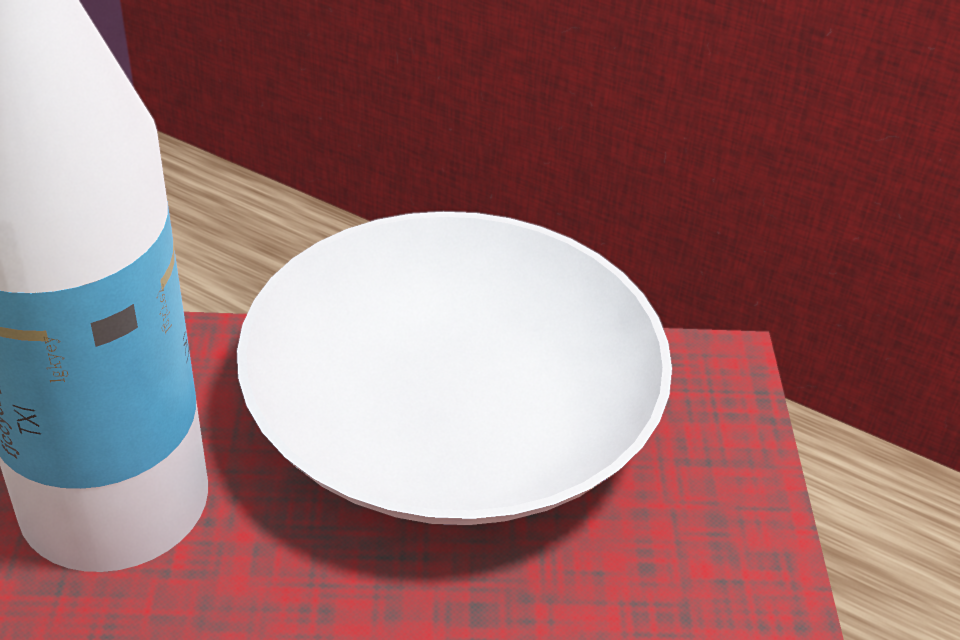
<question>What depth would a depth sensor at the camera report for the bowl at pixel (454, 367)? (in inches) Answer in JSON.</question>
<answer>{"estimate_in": 18.1}</answer>
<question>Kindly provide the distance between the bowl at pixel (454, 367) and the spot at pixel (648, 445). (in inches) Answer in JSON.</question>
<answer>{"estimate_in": 2.9}</answer>
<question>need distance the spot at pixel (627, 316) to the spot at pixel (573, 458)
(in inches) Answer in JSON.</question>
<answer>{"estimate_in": 2.3}</answer>
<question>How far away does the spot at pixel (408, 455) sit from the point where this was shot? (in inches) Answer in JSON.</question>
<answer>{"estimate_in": 16.9}</answer>
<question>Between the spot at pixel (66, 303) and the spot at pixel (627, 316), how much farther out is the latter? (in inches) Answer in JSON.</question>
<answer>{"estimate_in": 5.1}</answer>
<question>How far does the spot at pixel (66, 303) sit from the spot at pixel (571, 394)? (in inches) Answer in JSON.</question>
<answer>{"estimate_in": 7.5}</answer>
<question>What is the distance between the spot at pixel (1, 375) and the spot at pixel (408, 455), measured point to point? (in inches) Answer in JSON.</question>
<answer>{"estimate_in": 5.5}</answer>
